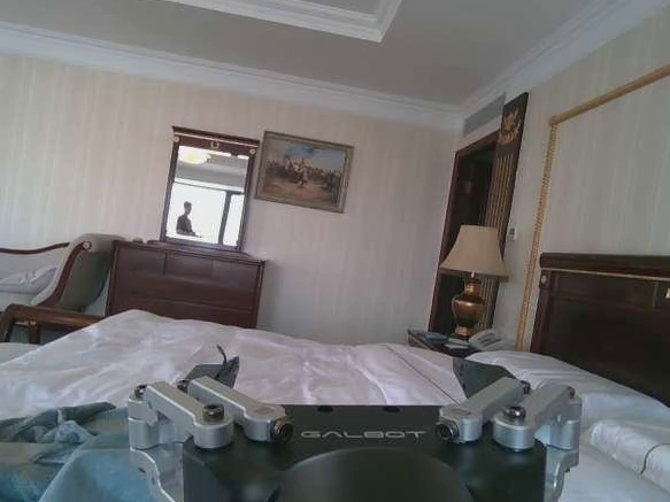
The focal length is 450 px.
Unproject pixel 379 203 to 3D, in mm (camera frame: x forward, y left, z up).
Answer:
(4189, -412, 436)

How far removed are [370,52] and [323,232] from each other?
1560mm

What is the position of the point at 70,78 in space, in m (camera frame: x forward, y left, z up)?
(3.801, 2.264, 1.478)

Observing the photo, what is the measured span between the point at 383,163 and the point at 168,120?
1953 mm

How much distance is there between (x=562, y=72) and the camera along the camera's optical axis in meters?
2.701

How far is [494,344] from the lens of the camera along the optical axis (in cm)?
254.1

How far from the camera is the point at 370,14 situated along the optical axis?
9.967ft

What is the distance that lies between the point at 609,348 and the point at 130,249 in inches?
124.59

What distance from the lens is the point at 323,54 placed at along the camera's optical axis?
3464mm

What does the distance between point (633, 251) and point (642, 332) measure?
363 mm

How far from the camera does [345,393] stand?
1311 mm

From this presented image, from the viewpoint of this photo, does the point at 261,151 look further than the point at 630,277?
Yes

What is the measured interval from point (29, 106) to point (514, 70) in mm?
3911

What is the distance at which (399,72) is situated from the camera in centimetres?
362.3

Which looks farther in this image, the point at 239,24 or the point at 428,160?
the point at 428,160

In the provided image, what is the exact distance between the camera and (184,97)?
393.5 centimetres

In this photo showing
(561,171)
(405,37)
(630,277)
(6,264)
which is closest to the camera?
(630,277)

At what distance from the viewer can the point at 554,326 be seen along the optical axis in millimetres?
2322

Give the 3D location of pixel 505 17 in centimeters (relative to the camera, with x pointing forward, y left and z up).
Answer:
(263.9, -98.5, 135.4)

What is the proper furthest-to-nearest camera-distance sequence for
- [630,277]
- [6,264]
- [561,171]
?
1. [6,264]
2. [561,171]
3. [630,277]

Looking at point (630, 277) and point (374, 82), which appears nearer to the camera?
point (630, 277)

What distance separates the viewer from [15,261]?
11.914ft

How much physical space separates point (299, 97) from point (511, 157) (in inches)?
77.06
